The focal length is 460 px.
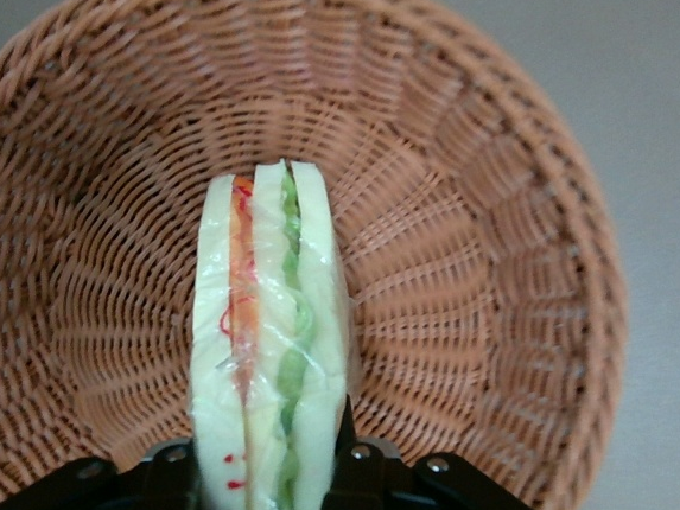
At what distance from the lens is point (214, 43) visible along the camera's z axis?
192mm

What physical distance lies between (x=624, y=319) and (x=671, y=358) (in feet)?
0.257

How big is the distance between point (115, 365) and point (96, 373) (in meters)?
0.011

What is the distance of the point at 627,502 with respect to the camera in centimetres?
22.5

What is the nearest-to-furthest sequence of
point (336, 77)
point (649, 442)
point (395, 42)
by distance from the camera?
1. point (395, 42)
2. point (336, 77)
3. point (649, 442)

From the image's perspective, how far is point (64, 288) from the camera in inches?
9.00

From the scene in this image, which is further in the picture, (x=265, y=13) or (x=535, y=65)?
(x=535, y=65)

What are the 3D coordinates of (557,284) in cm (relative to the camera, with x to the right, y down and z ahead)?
(8.6, 1.2, 18.1)

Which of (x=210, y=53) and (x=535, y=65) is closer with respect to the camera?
(x=210, y=53)

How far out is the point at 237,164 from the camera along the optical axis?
216 mm

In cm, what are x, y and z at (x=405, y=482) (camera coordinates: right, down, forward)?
(1.6, 5.5, 11.0)

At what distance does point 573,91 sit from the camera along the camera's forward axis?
21.6cm

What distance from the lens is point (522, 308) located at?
0.651 ft

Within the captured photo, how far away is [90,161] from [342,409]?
0.176m

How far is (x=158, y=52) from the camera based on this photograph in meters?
0.192

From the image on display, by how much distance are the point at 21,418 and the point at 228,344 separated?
159mm

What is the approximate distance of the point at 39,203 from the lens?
0.702 feet

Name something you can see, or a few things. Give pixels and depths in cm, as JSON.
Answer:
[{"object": "reddish-brown woven basket", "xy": [489, 271], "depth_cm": 21.0}, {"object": "sandwich", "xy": [271, 330], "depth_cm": 12.7}]
